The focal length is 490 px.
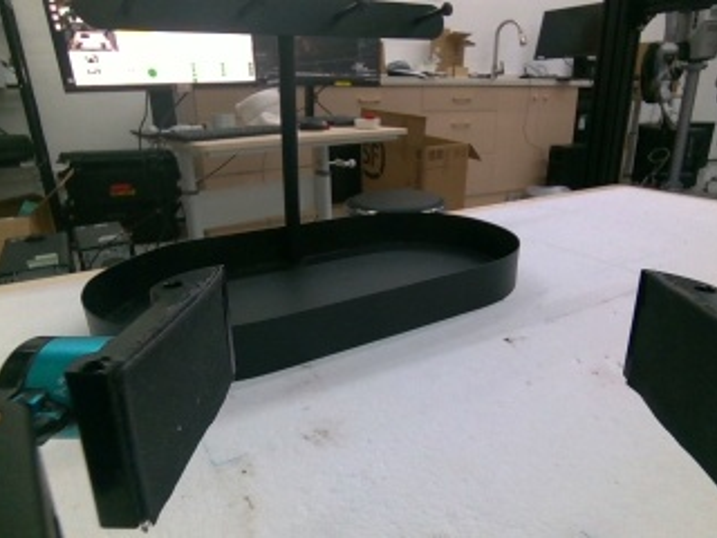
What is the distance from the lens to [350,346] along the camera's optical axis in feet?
0.900

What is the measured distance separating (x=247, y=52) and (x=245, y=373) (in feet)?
5.663

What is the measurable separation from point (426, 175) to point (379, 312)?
6.796 feet

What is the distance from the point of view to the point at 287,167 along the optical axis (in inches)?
14.43

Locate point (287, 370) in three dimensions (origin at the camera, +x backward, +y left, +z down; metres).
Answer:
(-0.255, 0.036, 0.053)

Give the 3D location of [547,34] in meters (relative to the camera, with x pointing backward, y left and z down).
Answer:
(-3.018, -1.202, -1.487)

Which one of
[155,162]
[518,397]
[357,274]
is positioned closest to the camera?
[518,397]

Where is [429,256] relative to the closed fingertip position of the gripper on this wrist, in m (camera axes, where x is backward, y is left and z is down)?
(-0.304, -0.046, -0.018)

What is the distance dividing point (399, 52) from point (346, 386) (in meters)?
2.959

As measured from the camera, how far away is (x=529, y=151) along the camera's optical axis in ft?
10.533

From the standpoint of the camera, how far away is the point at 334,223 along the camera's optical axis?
0.419 m

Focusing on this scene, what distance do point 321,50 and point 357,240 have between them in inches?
64.98

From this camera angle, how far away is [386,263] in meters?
0.404

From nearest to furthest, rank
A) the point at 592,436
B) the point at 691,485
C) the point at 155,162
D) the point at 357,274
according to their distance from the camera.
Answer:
1. the point at 691,485
2. the point at 592,436
3. the point at 357,274
4. the point at 155,162

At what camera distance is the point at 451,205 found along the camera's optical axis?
240.9cm

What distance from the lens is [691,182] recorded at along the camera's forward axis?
3367 millimetres

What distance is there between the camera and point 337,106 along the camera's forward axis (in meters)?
2.590

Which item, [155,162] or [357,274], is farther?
[155,162]

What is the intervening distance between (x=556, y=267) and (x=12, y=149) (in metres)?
2.825

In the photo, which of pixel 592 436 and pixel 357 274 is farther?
pixel 357 274

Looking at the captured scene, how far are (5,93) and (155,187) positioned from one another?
0.965 meters

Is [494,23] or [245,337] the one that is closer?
[245,337]

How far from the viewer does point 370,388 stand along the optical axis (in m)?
0.236

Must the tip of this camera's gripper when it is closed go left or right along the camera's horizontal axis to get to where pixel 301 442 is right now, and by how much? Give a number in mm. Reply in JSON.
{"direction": "left", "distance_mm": 38}

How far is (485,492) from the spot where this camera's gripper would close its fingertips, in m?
0.099

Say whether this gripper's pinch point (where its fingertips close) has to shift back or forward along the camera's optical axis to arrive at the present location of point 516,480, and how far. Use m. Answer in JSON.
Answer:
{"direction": "forward", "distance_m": 0.064}

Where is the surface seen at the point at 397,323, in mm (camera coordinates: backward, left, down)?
(-287, -23, 32)
